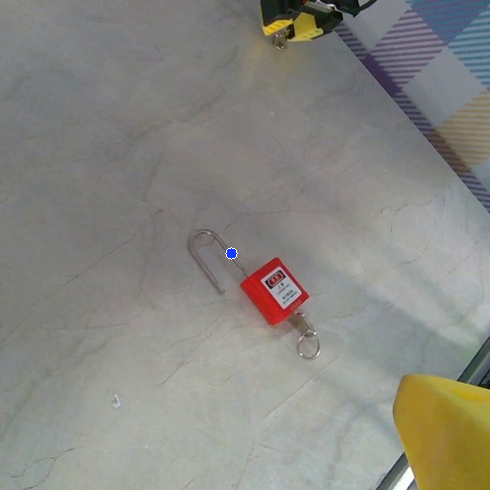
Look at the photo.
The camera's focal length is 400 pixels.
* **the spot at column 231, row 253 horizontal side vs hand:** right
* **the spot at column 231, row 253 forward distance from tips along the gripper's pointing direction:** 24.7 cm
